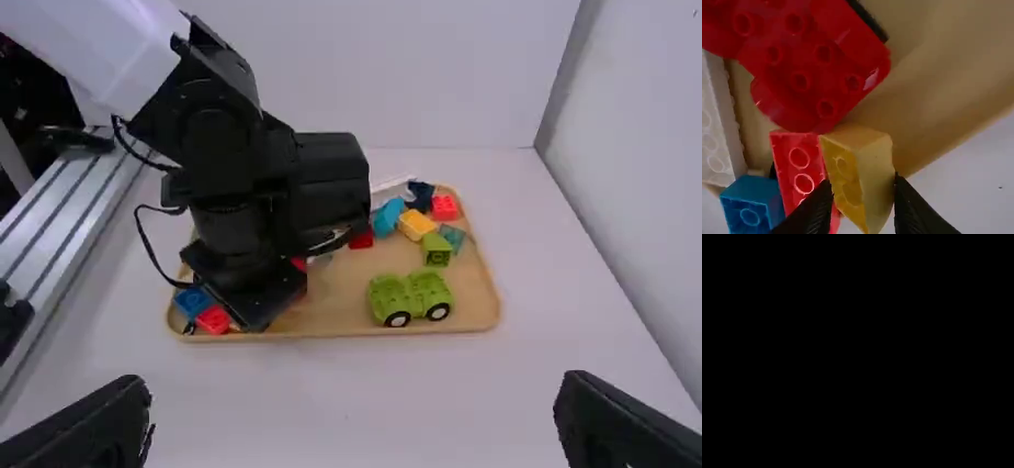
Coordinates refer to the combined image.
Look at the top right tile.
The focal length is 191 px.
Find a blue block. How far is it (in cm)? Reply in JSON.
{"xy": [751, 200], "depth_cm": 10.4}
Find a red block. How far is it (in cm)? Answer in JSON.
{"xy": [799, 170], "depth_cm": 10.0}
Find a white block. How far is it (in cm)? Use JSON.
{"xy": [716, 141], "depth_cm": 11.4}
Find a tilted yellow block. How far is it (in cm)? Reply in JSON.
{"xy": [877, 176], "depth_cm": 8.3}
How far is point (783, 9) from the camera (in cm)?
7.2
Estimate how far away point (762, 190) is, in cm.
11.0
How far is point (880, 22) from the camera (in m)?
0.090
